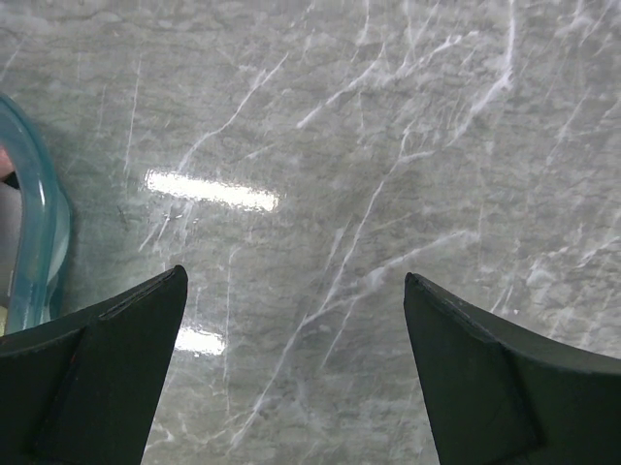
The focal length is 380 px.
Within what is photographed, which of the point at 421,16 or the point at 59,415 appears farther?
the point at 421,16

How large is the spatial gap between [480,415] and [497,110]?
0.29 metres

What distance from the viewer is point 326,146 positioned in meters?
0.29

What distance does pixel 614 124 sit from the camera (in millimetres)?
318

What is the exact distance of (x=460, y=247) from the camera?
0.991ft

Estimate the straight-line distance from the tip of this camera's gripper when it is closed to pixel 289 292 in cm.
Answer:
14.1

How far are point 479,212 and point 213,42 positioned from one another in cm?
24.6

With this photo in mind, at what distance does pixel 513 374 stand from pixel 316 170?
9.30 inches

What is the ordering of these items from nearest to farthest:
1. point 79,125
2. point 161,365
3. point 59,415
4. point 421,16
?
point 59,415, point 161,365, point 79,125, point 421,16

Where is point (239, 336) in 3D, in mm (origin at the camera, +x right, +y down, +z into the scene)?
(-52, 76, 284)

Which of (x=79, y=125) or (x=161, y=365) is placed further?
(x=79, y=125)

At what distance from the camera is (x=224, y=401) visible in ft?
0.93

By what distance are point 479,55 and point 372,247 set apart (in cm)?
18.1

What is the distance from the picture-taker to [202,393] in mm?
280

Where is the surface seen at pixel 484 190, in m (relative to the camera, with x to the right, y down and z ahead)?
(0.142, -0.036, 0.305)

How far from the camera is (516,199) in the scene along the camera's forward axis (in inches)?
12.11

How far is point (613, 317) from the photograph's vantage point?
315mm

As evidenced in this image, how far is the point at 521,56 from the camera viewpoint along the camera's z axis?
1.017 feet

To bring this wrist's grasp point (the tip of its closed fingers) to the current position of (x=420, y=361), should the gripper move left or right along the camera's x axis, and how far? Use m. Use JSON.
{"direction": "right", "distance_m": 0.044}

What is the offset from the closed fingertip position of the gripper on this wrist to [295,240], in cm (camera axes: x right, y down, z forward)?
(-0.5, -1.3, 14.0)

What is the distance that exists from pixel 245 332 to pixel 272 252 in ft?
0.21

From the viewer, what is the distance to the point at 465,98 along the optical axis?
30.4 cm

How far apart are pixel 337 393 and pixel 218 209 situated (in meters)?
0.17

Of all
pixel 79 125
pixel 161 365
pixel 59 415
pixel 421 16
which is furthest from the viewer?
pixel 421 16

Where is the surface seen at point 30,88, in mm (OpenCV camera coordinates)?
(-201, -106, 271)

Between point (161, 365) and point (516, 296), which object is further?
point (516, 296)

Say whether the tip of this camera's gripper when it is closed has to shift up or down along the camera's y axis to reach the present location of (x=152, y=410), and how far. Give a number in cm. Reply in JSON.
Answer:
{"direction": "down", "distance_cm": 3.8}
